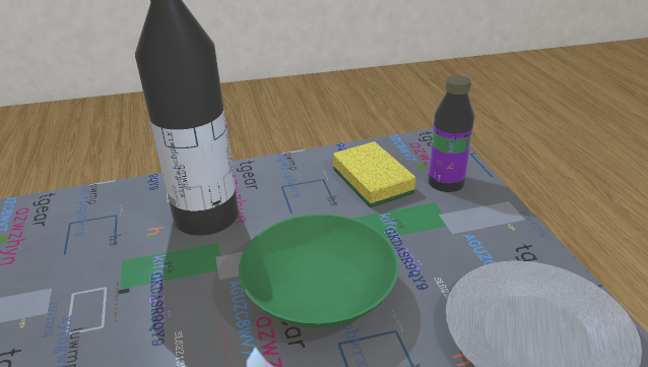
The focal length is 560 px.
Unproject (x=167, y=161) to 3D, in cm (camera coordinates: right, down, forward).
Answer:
(-18.7, -2.7, 65.9)

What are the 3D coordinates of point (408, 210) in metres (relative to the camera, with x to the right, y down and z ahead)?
(0.112, 0.037, 0.746)

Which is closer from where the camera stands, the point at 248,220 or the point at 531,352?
the point at 531,352

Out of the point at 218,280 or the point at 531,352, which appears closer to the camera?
the point at 531,352

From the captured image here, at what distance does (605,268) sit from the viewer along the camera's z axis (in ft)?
6.29

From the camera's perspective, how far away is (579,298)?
595mm

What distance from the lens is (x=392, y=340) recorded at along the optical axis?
0.57 m

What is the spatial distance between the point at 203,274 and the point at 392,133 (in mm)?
2148

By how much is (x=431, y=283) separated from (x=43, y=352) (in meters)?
0.42

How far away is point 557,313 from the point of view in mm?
588

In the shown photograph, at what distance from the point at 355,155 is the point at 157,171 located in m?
1.87

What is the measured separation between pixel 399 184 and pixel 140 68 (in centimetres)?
36.0

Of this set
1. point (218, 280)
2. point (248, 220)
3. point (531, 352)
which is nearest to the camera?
point (531, 352)

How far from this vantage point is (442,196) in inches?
30.32

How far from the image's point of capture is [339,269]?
649 mm

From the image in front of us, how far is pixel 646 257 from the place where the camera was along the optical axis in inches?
77.08

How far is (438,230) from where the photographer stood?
0.71 meters
